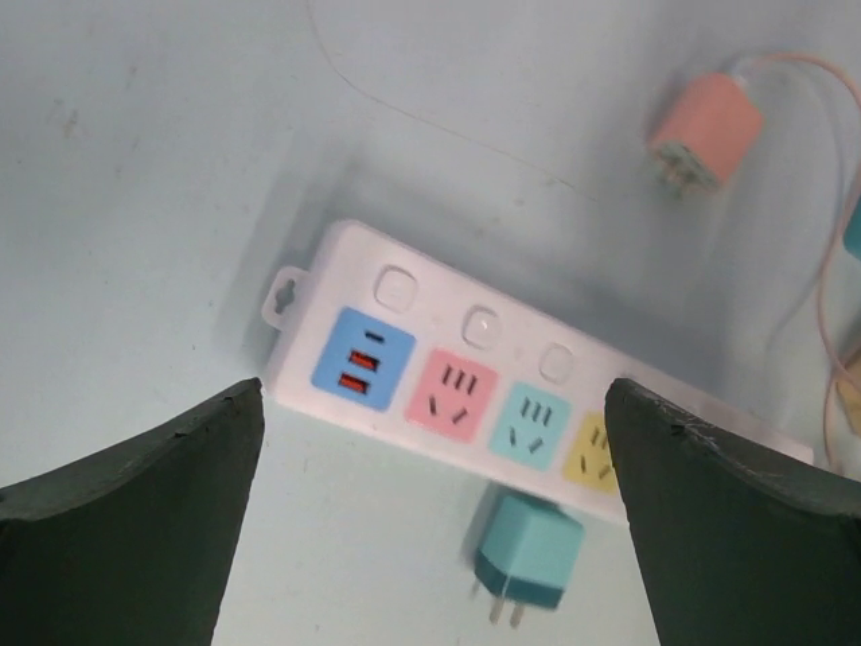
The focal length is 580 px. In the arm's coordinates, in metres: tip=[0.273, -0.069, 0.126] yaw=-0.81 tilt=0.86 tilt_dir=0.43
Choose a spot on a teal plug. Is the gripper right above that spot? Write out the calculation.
Teal plug: pixel (533, 537)
Going straight down, the gripper lands at: (360, 357)
Gap right in the image ≈ 0.083 m
Gap up in the image ≈ -0.091 m
Image right, in the arm's axes = (cos(yaw), sin(yaw)) = (cos(-0.81), sin(-0.81)) = (0.689, -0.724)
Image up, in the arm's axes = (-sin(yaw), cos(yaw)) = (0.724, 0.689)
Move = gap right × image right + gap up × image up = 0.083 × (0.689, -0.724) + (-0.091) × (0.724, 0.689) = (-0.009, -0.123) m
New position = tip + move = (0.273, -0.069) + (-0.009, -0.123) = (0.264, -0.192) m
Distance to move = √((-0.009)² + (-0.123)²) = 0.123 m
Lined up (within 0.02 m)? 0.123 ≥ 0.02, so no
